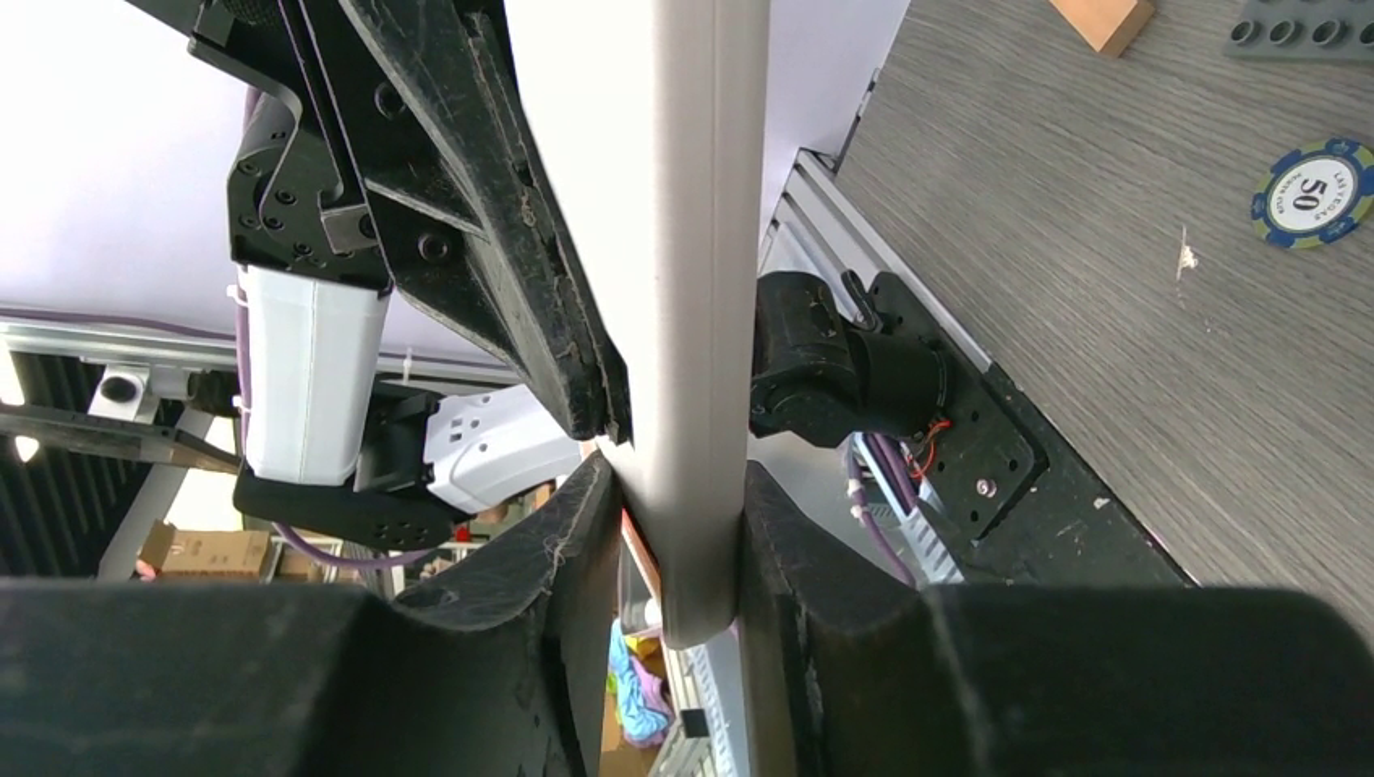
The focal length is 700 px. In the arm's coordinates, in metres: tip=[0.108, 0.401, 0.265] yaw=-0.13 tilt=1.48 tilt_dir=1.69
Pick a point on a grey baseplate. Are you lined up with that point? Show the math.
Grey baseplate: pixel (1300, 41)
Spot straight below the gripper: right of the image
Offset right in the image: about 0.040 m (measured in the arm's xy plane; from this camera angle, the point appears left of the landing spot)
Offset up in the image: about 0.185 m
Image right, in the arm's axes = (cos(yaw), sin(yaw)) = (cos(-0.13), sin(-0.13)) = (0.992, -0.130)
Image up, in the arm's axes = (-sin(yaw), cos(yaw)) = (0.130, 0.992)
Move = offset right * image right + offset up * image up = 0.040 * (0.992, -0.130) + 0.185 * (0.130, 0.992) = (0.064, 0.178) m
Target = tip + move = (0.108, 0.401) + (0.064, 0.178) = (0.172, 0.579) m
Length of the move = sqrt(0.064^2 + 0.178^2) = 0.189 m
Lined up (within 0.02 m)? 0.189 >= 0.02, so no
